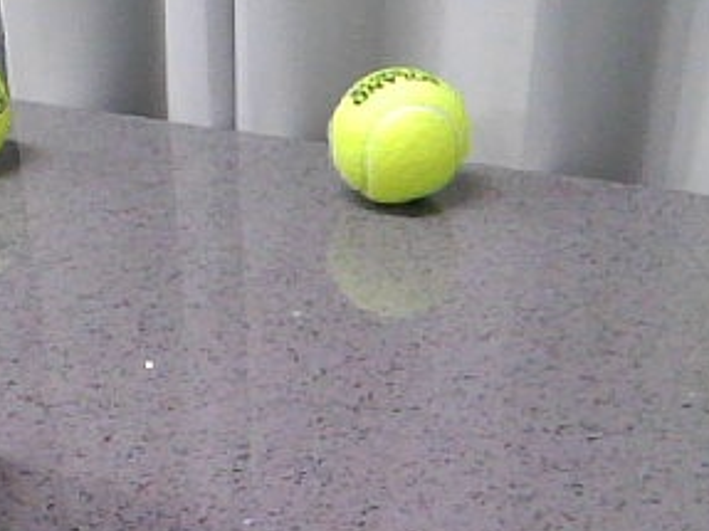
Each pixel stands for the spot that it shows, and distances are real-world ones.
The distance separating the spot at pixel x=599, y=285 and the spot at pixel x=616, y=62 is roughly 0.157 m.
The distance from the camera to the spot at pixel x=30, y=35 is 0.765 m.
The distance between the lens and the spot at pixel x=324, y=90 is 0.711 m.
The spot at pixel x=618, y=156 is at a depth of 0.686 m.
Of the spot at pixel x=33, y=514 and the spot at pixel x=599, y=285, the camera is farther from the spot at pixel x=599, y=285.
